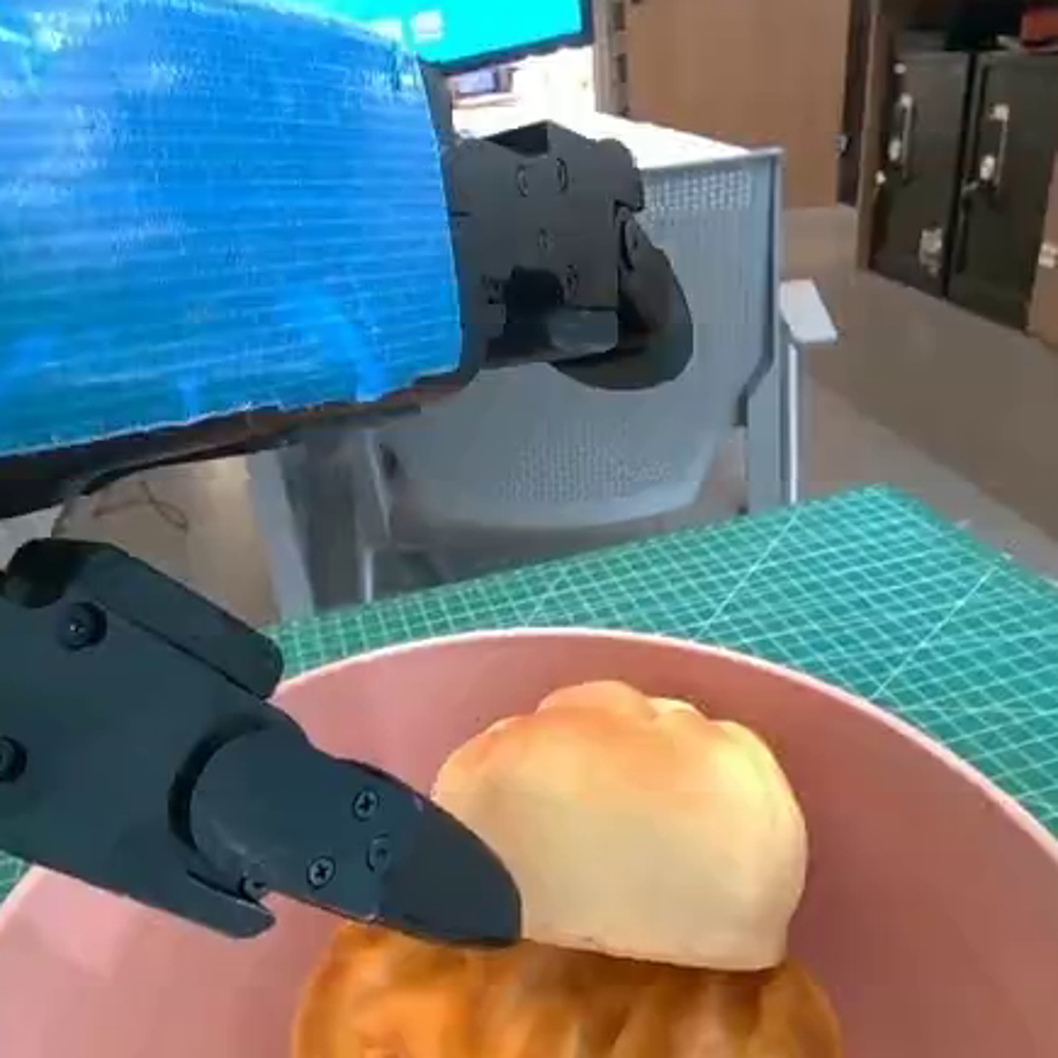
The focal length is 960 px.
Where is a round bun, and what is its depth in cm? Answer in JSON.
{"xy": [643, 818], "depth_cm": 16.8}
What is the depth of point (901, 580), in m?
0.407
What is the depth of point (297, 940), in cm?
23.2
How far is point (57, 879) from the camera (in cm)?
18.6
